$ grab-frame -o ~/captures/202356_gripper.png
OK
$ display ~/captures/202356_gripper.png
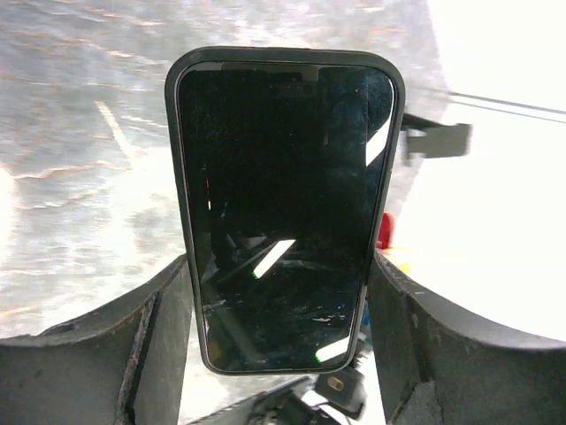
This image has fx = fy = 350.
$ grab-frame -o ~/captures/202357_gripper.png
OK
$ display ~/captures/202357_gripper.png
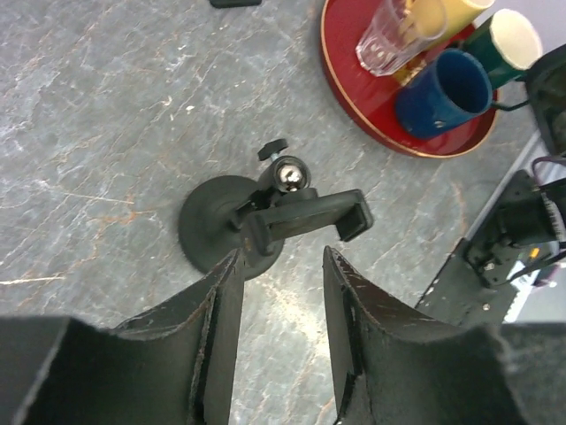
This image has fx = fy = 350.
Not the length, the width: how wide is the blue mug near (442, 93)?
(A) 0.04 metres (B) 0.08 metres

B

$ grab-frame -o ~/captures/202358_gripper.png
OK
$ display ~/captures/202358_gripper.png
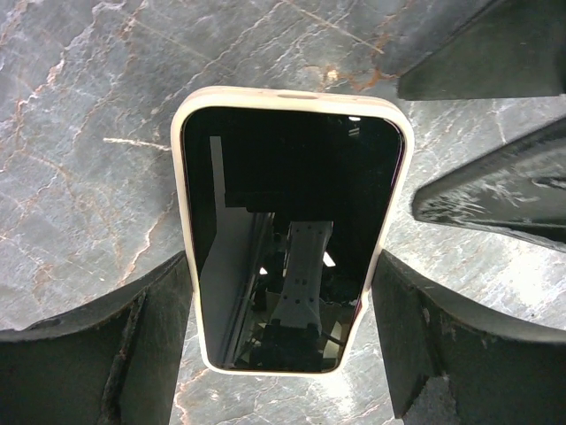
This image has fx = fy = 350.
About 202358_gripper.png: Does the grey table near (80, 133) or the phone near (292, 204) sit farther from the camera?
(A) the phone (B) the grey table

B

